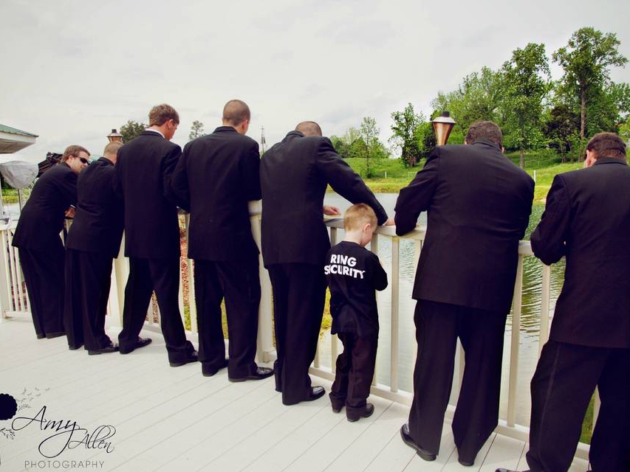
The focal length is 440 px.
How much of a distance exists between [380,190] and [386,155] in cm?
1591

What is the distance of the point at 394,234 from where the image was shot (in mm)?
2294

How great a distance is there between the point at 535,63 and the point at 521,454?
172 feet

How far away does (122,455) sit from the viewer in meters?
2.10

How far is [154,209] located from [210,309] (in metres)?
0.77

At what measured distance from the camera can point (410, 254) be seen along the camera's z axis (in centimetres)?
2005

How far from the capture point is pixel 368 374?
2300 millimetres

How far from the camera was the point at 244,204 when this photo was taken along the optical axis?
8.99 feet

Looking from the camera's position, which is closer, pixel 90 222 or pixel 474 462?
pixel 474 462

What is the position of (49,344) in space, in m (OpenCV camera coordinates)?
(-2.17, 0.89, 3.64)

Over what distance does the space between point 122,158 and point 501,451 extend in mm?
2870

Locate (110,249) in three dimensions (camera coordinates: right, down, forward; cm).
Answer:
(-154, 10, 335)

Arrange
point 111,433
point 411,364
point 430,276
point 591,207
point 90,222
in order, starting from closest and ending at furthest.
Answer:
1. point 591,207
2. point 430,276
3. point 111,433
4. point 90,222
5. point 411,364

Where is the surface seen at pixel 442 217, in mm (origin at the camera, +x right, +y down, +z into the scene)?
(557, -79, 1893)

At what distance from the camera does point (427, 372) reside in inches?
78.8

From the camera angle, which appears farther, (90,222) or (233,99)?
(90,222)

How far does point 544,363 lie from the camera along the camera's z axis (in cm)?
177

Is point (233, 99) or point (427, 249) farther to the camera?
point (233, 99)

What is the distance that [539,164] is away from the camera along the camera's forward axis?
1821 inches

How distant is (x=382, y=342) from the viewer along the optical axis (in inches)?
543

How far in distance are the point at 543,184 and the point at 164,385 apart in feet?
130

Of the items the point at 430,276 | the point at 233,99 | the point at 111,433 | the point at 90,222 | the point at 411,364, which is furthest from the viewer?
the point at 411,364

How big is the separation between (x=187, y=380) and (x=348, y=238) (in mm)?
1517
